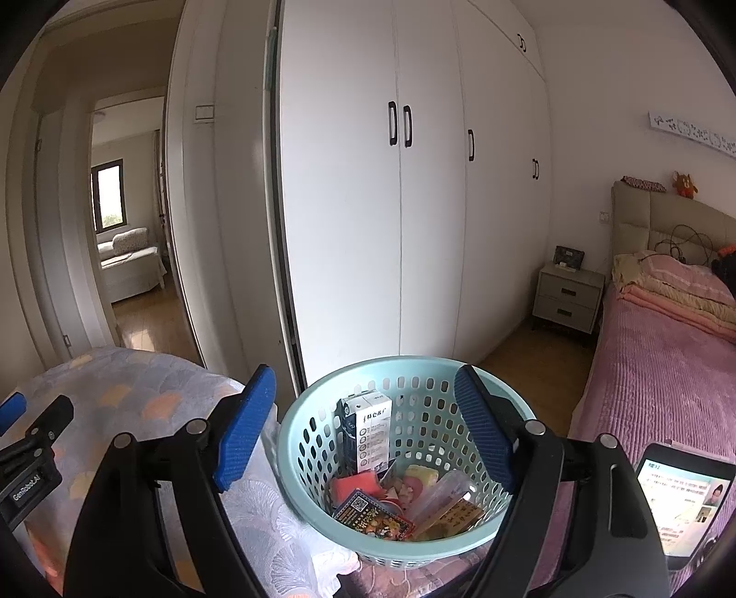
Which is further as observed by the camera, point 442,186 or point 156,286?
point 156,286

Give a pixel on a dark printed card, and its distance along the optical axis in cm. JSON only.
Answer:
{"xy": [372, 517], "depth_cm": 24.4}

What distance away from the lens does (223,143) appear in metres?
0.72

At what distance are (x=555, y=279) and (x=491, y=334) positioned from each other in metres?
0.64

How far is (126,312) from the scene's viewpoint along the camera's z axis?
2.32 m

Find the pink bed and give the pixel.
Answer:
(658,391)

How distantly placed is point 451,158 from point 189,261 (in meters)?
0.98

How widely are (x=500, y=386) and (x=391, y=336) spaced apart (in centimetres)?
56.2

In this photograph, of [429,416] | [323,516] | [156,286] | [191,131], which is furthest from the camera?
[156,286]

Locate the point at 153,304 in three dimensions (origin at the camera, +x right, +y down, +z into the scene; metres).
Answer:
(-2.337, 0.064, 2.483)

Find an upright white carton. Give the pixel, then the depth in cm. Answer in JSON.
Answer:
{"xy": [368, 428], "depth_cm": 32.3}

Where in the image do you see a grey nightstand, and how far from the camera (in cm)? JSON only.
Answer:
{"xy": [568, 296], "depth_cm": 149.3}

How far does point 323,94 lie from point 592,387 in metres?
1.01

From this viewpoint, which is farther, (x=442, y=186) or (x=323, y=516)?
(x=442, y=186)

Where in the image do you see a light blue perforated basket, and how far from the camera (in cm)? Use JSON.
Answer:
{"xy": [294, 441], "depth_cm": 24.3}

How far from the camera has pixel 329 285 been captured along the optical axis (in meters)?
0.63

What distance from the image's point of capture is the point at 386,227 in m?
0.71

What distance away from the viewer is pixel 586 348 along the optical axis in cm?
141.1

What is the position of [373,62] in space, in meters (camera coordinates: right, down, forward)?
(0.018, -0.584, 0.520)

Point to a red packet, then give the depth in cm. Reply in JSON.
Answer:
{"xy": [351, 487], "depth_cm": 29.1}

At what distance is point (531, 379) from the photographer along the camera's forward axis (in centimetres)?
125.5

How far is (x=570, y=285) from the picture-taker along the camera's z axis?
1469 mm

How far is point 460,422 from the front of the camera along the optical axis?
34.7 centimetres
